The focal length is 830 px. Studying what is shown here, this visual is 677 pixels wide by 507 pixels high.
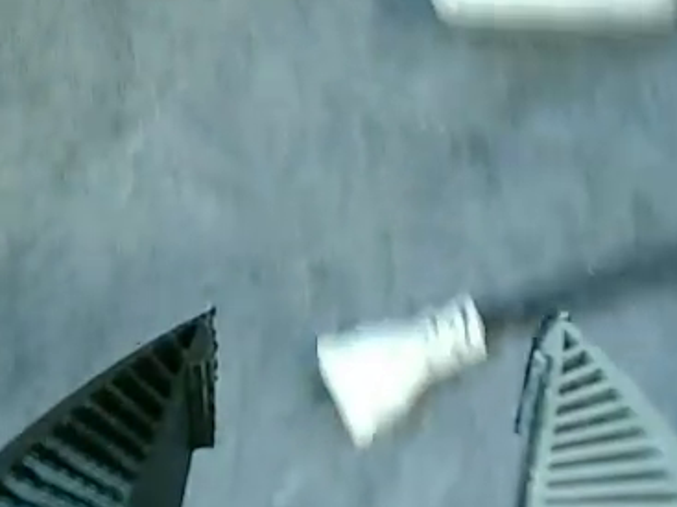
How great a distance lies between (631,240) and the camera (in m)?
0.210

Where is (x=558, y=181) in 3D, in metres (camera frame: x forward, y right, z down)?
(0.211, 0.053, -0.018)

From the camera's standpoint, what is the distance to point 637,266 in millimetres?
210

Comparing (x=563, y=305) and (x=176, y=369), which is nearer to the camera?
(x=176, y=369)

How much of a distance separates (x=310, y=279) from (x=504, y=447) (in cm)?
6.4

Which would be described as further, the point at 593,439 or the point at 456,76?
the point at 456,76

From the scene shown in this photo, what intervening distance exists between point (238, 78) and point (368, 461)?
0.107 m

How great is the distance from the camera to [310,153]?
218mm

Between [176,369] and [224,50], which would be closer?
[176,369]

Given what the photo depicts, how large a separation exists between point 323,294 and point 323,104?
0.163 ft

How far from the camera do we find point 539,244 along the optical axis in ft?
0.696

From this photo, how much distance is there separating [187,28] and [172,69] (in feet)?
0.038

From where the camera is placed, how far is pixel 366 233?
0.713ft

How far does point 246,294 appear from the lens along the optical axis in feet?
0.732

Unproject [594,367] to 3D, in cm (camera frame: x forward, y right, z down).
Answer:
(11.6, 3.4, 1.5)

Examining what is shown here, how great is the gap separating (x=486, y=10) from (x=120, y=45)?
0.097 m

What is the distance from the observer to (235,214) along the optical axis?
0.222 metres

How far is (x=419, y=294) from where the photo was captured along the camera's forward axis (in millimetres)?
216

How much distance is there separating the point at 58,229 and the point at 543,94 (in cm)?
13.5

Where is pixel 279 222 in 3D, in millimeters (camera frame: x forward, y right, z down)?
(220, -16, -8)

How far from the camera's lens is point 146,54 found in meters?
0.223
